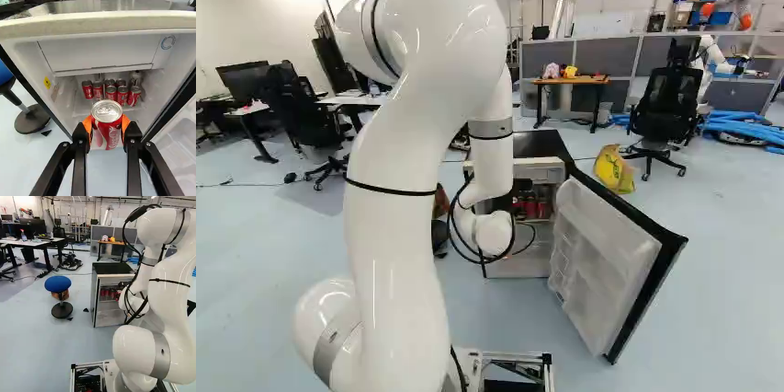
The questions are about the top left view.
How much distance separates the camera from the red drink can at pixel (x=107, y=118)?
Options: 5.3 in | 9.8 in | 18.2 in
5.3 in
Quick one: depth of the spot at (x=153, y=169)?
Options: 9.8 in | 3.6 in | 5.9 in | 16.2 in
3.6 in
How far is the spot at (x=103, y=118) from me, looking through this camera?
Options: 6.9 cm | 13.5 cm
13.5 cm
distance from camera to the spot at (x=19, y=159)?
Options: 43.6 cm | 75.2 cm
75.2 cm
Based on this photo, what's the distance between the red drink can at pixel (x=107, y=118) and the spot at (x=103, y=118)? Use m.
0.005 m.
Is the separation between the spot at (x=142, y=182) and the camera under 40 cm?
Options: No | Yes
No
